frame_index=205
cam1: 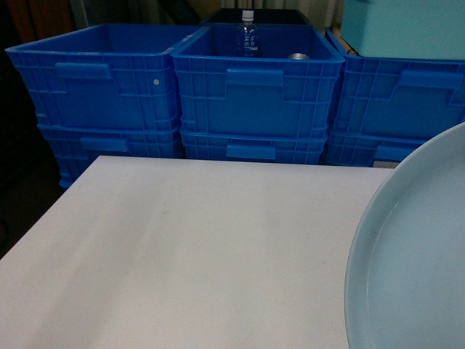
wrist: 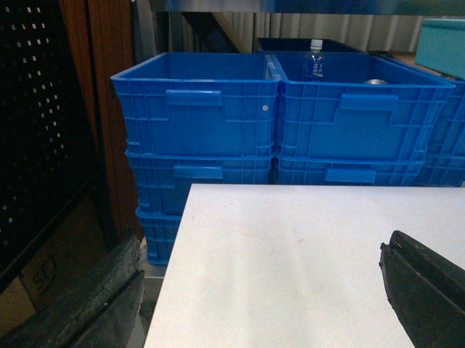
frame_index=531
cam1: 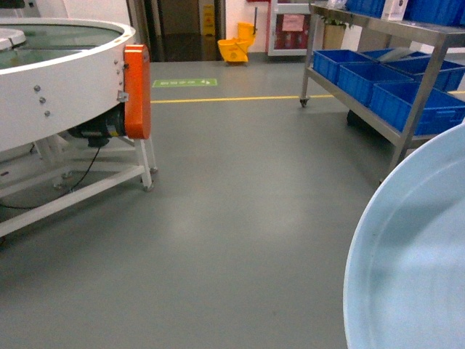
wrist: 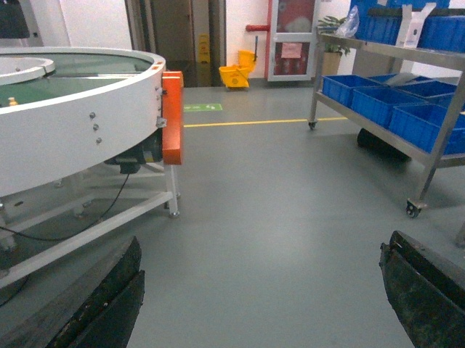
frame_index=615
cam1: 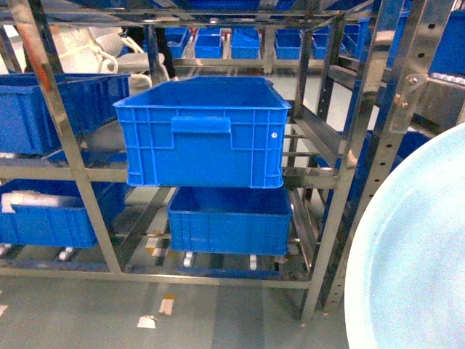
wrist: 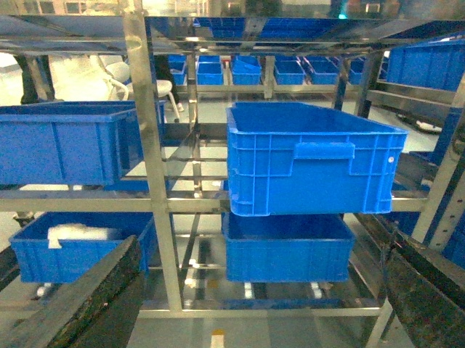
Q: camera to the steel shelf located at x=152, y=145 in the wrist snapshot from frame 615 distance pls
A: Looks like 622 mm.
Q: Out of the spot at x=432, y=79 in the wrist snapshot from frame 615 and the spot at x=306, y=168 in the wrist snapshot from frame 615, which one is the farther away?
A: The spot at x=432, y=79 in the wrist snapshot from frame 615 lies farther out.
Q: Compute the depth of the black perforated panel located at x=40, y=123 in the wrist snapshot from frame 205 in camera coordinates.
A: It's roughly 800 mm from the lens.
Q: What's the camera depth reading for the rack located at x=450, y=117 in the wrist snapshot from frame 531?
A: Looks like 1429 mm.
